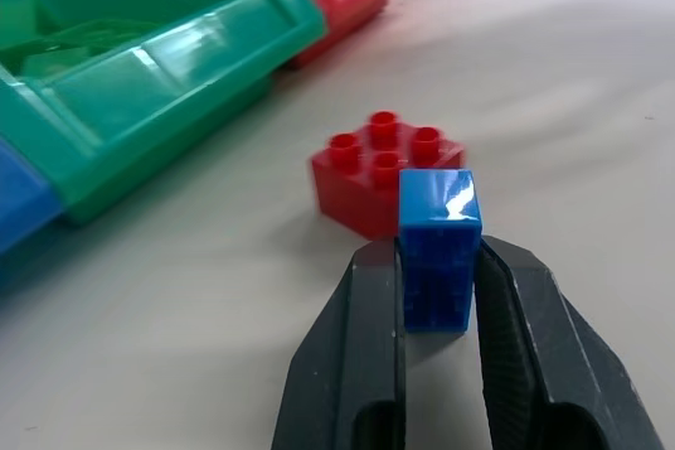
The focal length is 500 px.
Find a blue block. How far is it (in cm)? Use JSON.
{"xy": [437, 248], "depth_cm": 9.5}
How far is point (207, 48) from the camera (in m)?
0.176
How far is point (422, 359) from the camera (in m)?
0.110
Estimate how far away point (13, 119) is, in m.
0.125
